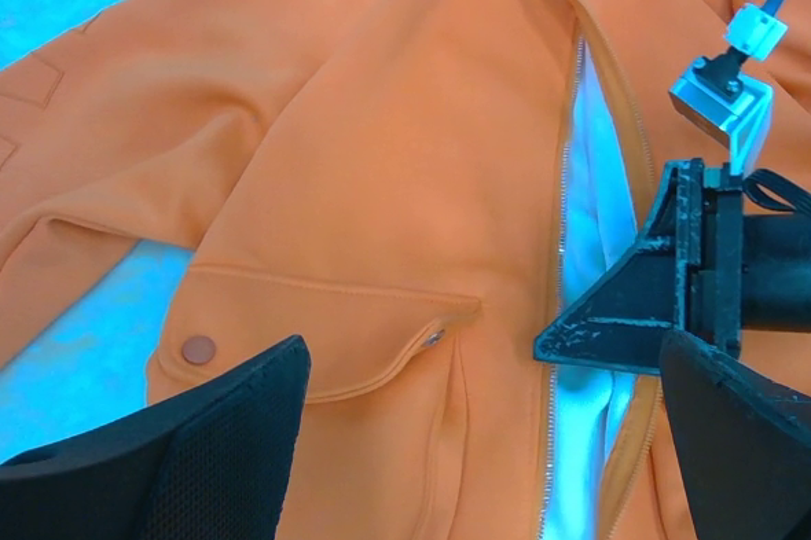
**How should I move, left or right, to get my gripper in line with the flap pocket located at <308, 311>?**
left

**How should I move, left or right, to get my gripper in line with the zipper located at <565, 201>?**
right

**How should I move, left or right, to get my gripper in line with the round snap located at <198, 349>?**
left

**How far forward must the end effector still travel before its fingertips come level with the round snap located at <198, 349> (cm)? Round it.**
8

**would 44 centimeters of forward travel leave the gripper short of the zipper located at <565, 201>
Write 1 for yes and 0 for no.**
0

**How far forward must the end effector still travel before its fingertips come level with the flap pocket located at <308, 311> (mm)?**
112

